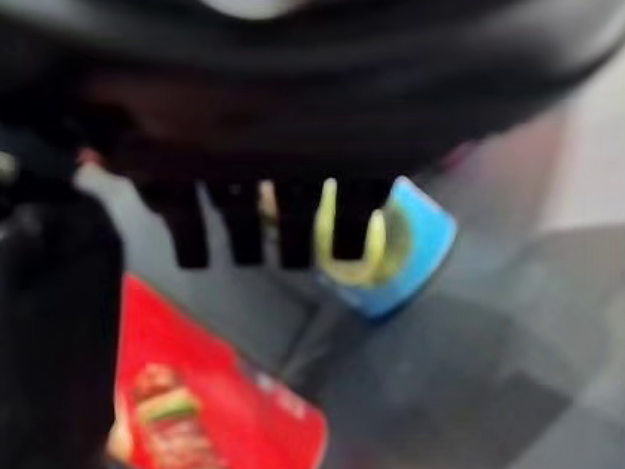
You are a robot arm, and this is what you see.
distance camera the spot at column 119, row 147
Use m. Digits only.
0.063
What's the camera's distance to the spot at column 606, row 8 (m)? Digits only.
0.054
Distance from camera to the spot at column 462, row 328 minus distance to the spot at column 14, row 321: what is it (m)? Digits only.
0.120
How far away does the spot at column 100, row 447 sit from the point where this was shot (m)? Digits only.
0.076
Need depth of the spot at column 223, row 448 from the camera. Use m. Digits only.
0.167
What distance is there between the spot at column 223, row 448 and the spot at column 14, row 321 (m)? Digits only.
0.136
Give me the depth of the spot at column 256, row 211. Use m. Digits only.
0.103
